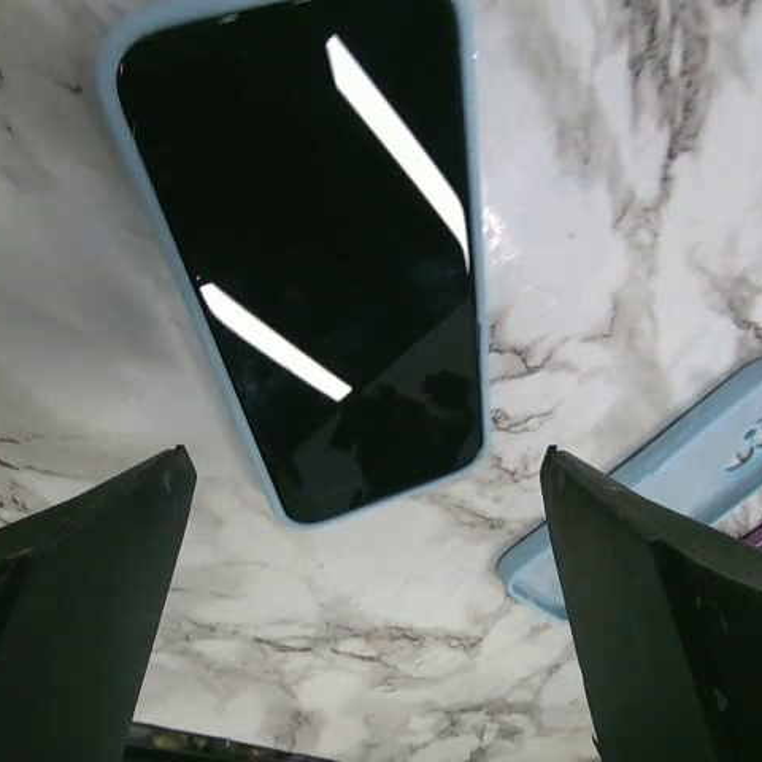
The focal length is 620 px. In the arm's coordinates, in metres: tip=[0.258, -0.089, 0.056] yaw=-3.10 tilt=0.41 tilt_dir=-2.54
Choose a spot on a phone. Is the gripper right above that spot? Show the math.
Phone: at (340, 238)
Spot straight below the gripper: (326, 386)
Gap right in the image ≈ 0.007 m
Gap up in the image ≈ 0.043 m
Image right, in the arm's axes = (cos(yaw), sin(yaw)) = (cos(-3.10), sin(-3.10)) = (-0.999, -0.042)
Image up, in the arm's axes = (-sin(yaw), cos(yaw)) = (0.042, -0.999)
Move = gap right × image right + gap up × image up = 0.007 × (-0.999, -0.042) + 0.043 × (0.042, -0.999) = (-0.005, -0.043) m
Target = tip + move = (0.258, -0.089) + (-0.005, -0.043) = (0.253, -0.132) m
Distance to move = √((-0.005)² + (-0.043)²) = 0.043 m
Lined up (within 0.02 m)? 0.043 ≥ 0.02, so no
